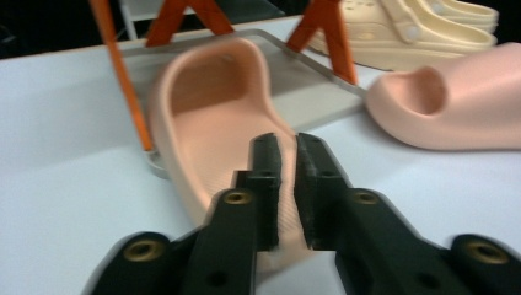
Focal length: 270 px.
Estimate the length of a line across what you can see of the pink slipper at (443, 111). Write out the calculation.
Real size ≈ 8.0 cm
Endpoints: (443, 63), (443, 149)
Apparent size = 149 − 63 = 86 px
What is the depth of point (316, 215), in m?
0.08
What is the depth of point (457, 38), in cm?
35.5
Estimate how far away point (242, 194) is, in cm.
7.4
